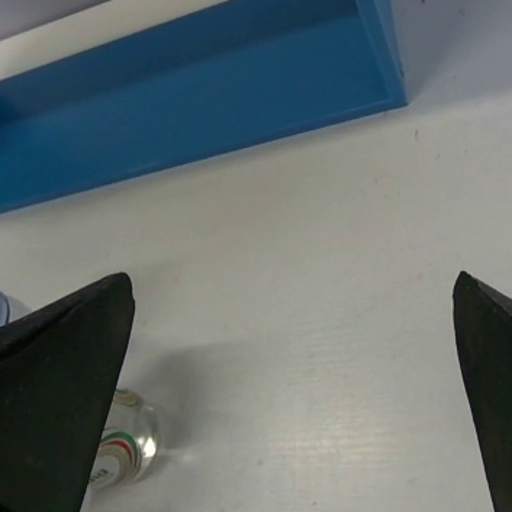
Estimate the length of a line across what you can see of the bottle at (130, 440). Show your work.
Actual size ≈ 5.5 cm
Edges: (118, 484), (142, 400)
Size in pixels = √((142 - 118)² + (484 - 400)²) = 87 px
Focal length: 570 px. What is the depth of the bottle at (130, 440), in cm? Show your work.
Depth = focal length · actual size / size in pixels = 570 · 5.5 / 87 = 36.0 cm
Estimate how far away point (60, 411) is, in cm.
10.8
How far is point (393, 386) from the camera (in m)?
0.364
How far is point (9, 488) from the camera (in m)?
0.091
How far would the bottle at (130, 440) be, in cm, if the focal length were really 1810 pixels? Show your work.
Depth = focal length · actual size / size in pixels = 1810 · 5.5 / 87 = 114.4 cm
